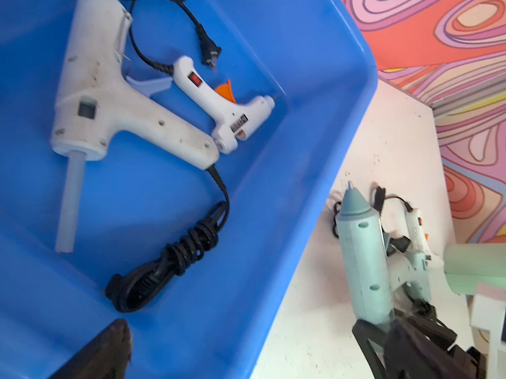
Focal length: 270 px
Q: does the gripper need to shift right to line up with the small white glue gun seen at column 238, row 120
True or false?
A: false
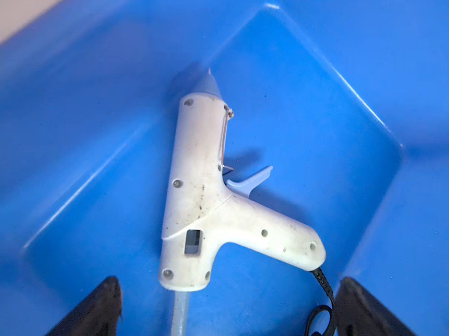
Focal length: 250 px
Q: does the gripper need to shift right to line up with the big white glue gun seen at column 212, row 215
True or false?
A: false
